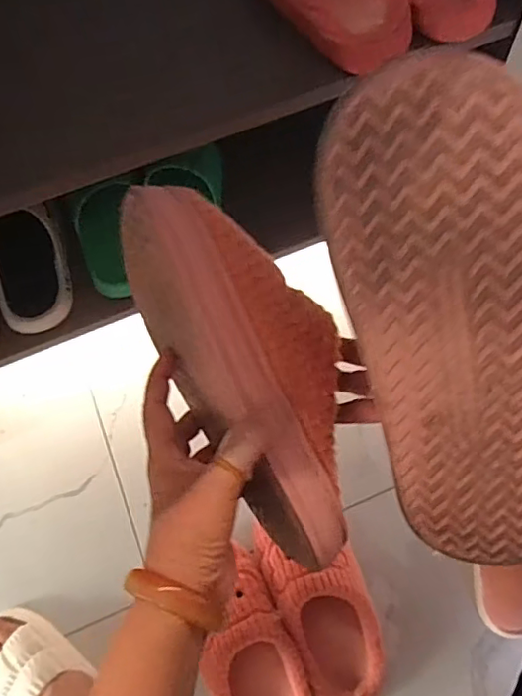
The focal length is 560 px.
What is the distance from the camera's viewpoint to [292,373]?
345 millimetres

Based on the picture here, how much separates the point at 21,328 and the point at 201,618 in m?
0.500

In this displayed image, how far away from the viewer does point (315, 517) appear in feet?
1.105

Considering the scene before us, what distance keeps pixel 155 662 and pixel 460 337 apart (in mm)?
215

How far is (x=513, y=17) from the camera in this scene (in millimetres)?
547

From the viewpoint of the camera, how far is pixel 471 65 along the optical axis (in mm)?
228

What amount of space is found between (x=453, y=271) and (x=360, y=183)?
5.9 centimetres

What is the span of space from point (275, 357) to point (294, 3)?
1.244 ft

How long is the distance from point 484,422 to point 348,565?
0.422m

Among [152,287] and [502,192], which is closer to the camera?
[502,192]

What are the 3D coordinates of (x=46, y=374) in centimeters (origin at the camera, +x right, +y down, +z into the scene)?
(-31.3, 3.9, 83.4)

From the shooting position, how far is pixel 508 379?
0.270 meters

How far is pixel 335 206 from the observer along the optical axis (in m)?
0.269

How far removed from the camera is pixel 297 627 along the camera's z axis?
2.009 ft

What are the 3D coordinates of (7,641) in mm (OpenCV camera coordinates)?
(-288, 334, 641)

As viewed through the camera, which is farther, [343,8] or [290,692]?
[290,692]

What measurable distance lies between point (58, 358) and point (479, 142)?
28.71 inches

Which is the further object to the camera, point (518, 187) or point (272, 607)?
point (272, 607)

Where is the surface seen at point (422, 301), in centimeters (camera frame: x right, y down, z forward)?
(7.8, -2.2, 27.0)

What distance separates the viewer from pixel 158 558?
11.89 inches

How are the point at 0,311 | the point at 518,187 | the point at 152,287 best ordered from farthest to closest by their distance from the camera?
the point at 0,311 → the point at 152,287 → the point at 518,187

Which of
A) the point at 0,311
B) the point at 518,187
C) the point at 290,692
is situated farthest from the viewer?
the point at 0,311

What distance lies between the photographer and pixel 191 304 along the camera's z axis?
0.331 metres
